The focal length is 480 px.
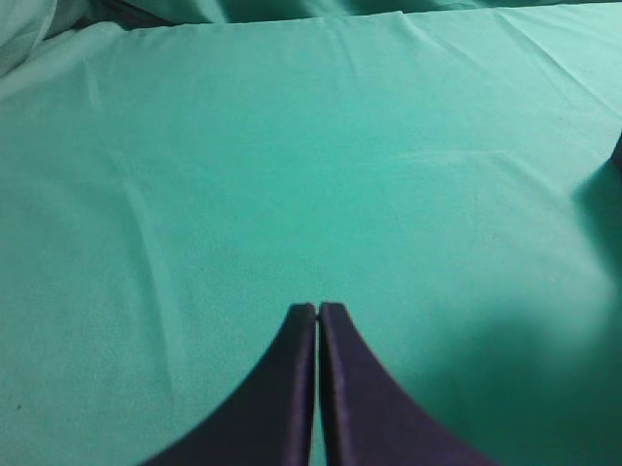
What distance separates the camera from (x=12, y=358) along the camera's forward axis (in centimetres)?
27.1

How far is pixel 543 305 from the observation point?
27.9 cm

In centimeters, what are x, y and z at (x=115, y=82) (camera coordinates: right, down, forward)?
(-20.3, -14.0, 50.0)

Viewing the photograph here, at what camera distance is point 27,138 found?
0.426 m

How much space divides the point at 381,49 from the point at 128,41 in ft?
0.978

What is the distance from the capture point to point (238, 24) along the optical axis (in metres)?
0.598

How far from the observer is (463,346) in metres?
0.262

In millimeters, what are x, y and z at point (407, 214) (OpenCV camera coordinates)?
(69, -2, 339)

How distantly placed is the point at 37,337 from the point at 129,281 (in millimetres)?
58

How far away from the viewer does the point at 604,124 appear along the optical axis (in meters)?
0.416

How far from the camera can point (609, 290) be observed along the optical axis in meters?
0.284

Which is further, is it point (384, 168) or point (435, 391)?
point (384, 168)

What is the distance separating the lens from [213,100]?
0.470 m

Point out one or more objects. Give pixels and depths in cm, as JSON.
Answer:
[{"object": "bare green table", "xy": [293, 146], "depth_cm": 40.6}]

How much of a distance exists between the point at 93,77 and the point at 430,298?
0.422 metres

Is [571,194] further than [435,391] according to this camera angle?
Yes

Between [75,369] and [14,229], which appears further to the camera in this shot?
[14,229]

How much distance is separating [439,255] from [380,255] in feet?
0.125
